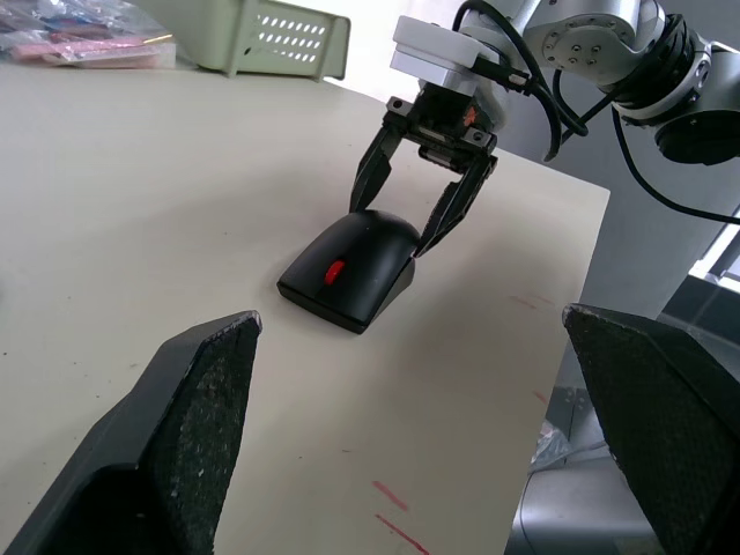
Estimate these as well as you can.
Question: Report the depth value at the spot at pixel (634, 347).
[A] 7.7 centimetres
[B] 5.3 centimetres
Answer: [A] 7.7 centimetres

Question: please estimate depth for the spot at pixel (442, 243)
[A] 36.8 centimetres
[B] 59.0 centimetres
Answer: [A] 36.8 centimetres

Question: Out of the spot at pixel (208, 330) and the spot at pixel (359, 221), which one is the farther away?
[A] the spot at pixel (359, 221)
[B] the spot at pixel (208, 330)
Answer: [A] the spot at pixel (359, 221)

